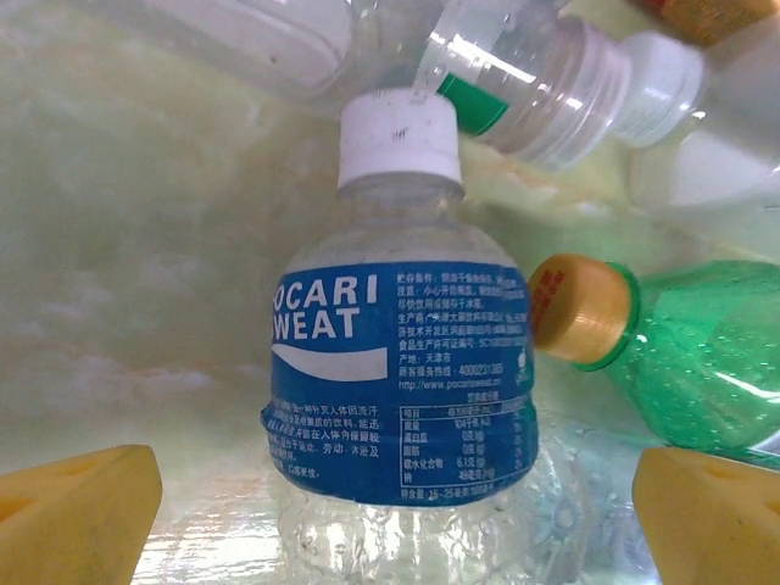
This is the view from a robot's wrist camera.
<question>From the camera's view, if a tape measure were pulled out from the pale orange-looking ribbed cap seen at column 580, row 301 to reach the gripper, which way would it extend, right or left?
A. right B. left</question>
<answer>B</answer>
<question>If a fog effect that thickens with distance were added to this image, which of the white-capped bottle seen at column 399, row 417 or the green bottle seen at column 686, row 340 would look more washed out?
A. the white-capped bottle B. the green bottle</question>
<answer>B</answer>
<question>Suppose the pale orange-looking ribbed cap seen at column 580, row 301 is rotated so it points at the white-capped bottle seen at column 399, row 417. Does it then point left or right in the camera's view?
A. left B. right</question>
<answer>A</answer>
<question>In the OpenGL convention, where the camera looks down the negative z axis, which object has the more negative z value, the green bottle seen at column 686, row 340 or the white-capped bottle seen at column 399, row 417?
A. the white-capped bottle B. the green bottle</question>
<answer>B</answer>
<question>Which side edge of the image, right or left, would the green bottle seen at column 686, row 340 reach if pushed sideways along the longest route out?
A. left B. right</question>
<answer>A</answer>
